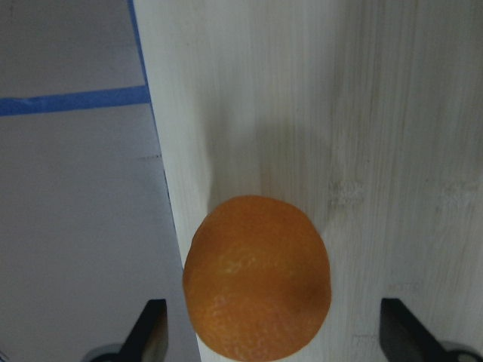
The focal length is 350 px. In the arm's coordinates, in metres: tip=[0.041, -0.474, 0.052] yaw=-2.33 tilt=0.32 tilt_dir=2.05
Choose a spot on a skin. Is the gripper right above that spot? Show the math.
Skin: pixel (272, 343)
Going straight down, the gripper lands at: (270, 307)
Error right in the image ≈ 0.002 m
Error up in the image ≈ -0.005 m
Image right, in the arm's axes = (cos(yaw), sin(yaw)) = (cos(-2.33), sin(-2.33)) = (-0.688, -0.725)
Image up, in the arm's axes = (-sin(yaw), cos(yaw)) = (0.725, -0.688)
Move = error right · image right + error up · image up = 0.002 · (-0.688, -0.725) + (-0.005) · (0.725, -0.688) = (-0.005, 0.002) m
Goal = tip + move = (0.041, -0.474) + (-0.005, 0.002) = (0.036, -0.472) m
Length of the move = √((-0.005)² + 0.002²) = 0.005 m
Lined up (within 0.02 m)? 0.005 < 0.02, so yes
